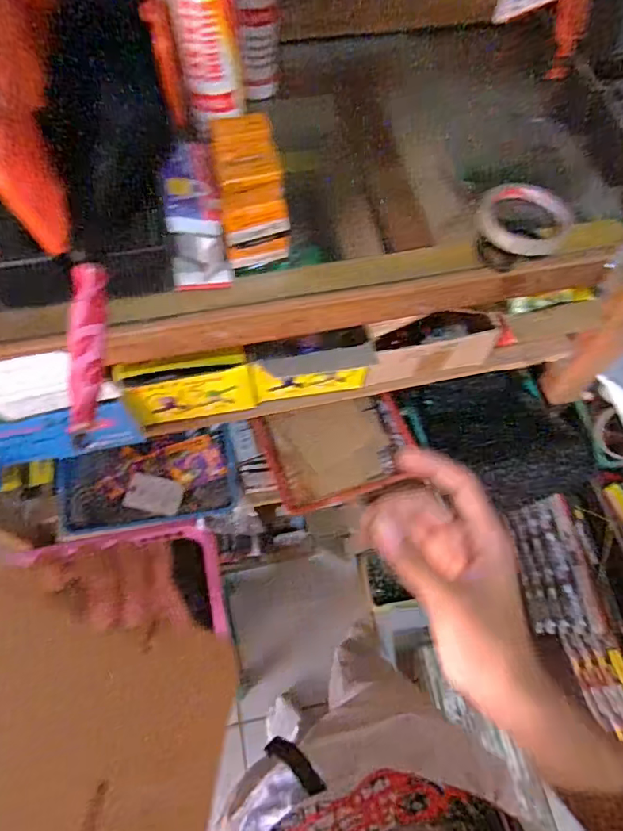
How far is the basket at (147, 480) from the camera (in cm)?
90.2
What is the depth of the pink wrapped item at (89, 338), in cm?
37.1
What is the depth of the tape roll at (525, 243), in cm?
50.9
